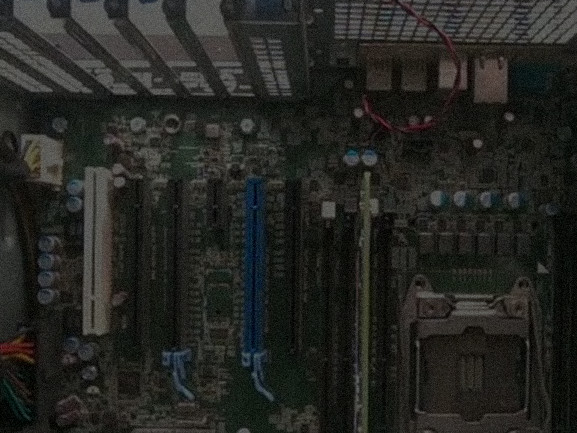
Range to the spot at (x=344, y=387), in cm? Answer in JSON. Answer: {"result_cm": 30.8}
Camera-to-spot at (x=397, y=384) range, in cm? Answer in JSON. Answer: {"result_cm": 30.8}
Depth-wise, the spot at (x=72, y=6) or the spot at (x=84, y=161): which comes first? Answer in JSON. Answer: {"result": "spot at (x=72, y=6)"}
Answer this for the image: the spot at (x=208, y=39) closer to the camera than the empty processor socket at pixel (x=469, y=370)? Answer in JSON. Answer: {"result": true}
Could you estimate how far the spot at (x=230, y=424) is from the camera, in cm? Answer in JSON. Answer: {"result_cm": 31.4}
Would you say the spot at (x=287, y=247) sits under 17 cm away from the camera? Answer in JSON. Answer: {"result": false}
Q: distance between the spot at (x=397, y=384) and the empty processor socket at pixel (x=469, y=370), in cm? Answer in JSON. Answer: {"result_cm": 3.9}
